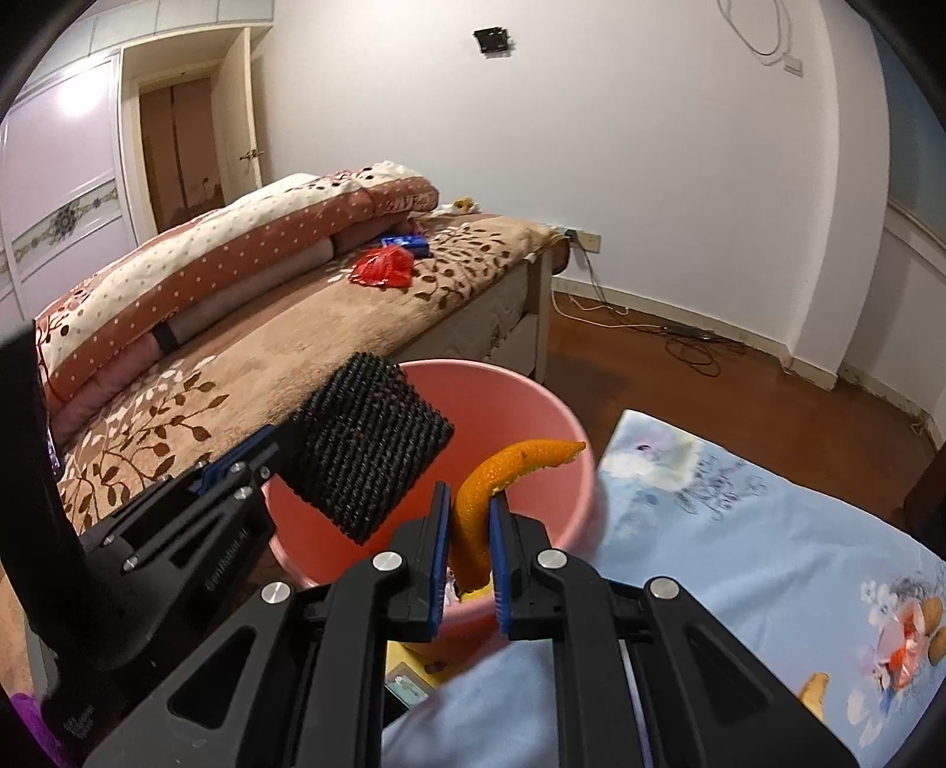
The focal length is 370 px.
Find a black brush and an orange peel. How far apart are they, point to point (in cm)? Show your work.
Black brush: at (372, 436), depth ≈ 19.4 cm
Orange peel: at (504, 468), depth ≈ 11.2 cm
Gap in the image plane ≈ 6.4 cm
Depth gap = 19.4 − 11.2 = 8.2 cm
Distance = √(gap in the image plane² + depth gap²) = √(6.4² + 8.2²) = 10.4 cm
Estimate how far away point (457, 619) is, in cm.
14.8
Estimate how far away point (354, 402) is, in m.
0.20
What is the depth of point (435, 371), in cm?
31.2
